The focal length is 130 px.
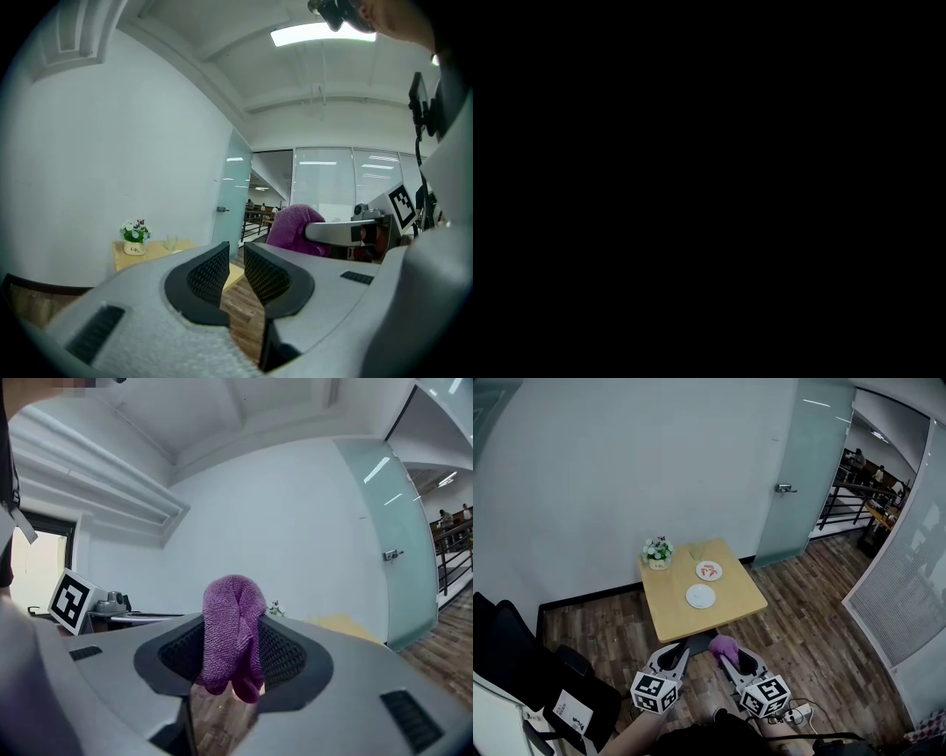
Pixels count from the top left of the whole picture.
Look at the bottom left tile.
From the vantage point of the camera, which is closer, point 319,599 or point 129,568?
point 319,599

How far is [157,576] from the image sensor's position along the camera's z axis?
1553 millimetres

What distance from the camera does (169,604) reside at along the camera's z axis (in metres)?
1.63

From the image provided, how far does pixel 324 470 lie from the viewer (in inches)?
40.02

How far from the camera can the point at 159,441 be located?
1.43 metres

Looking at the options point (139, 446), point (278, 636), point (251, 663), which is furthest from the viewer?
point (139, 446)

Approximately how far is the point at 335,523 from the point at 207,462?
6.100ft

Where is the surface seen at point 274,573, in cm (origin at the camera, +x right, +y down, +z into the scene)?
(35.2, 6.1, 122.0)

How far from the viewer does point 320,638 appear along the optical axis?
67mm

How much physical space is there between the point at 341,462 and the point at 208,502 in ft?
5.24

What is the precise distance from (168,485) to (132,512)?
2.732ft

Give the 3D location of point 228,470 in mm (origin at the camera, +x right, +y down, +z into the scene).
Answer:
(-99, -1171, 1367)

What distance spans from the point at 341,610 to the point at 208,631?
1.38m

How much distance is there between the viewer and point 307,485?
3.581 ft

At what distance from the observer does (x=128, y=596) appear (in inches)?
45.58

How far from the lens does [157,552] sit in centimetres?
158.5

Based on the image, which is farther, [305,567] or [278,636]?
[305,567]

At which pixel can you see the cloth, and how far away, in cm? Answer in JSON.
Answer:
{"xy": [232, 630], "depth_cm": 10.2}
